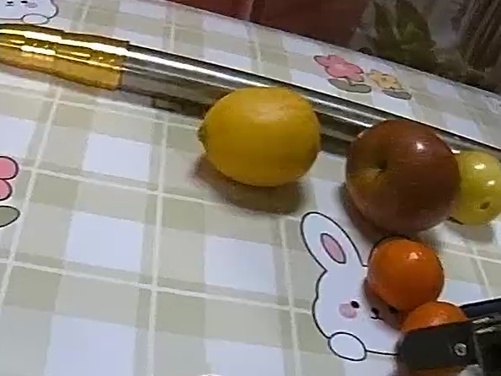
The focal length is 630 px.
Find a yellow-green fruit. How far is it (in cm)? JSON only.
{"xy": [263, 137], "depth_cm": 31.2}
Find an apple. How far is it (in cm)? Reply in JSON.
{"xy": [399, 164], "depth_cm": 31.9}
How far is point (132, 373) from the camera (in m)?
0.248
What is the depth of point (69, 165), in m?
0.318
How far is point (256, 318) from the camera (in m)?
0.285
